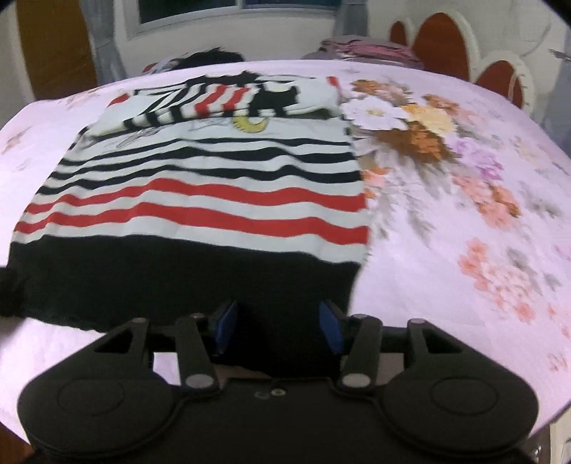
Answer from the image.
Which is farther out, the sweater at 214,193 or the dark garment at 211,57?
dark garment
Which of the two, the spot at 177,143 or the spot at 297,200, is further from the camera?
spot at 177,143
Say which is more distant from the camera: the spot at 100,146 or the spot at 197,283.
spot at 100,146
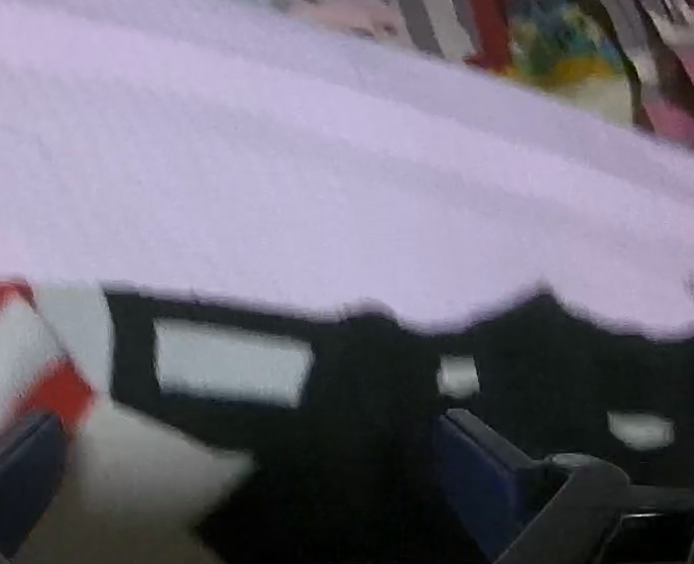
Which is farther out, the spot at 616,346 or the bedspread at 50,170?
spot at 616,346
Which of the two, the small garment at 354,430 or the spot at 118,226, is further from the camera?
spot at 118,226
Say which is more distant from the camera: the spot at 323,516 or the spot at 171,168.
spot at 171,168
